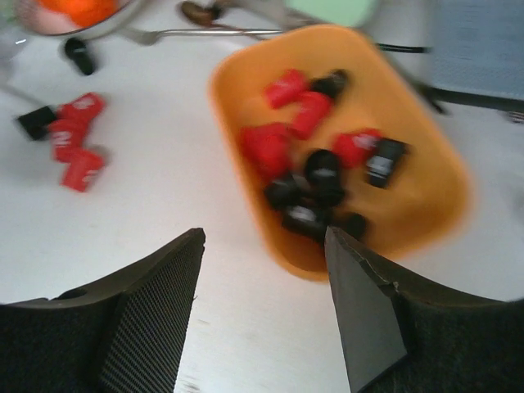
**Question:** Would it be wrong to say the part of the shallow orange plastic basket at pixel (424, 200) is in the right half of the picture?
**Answer:** no

**Question:** Would at least one of these be false in the camera view: 'the fork at pixel (144, 37) is left of the gripper', 'the gripper is right of the fork at pixel (144, 37)'?
**Answer:** no

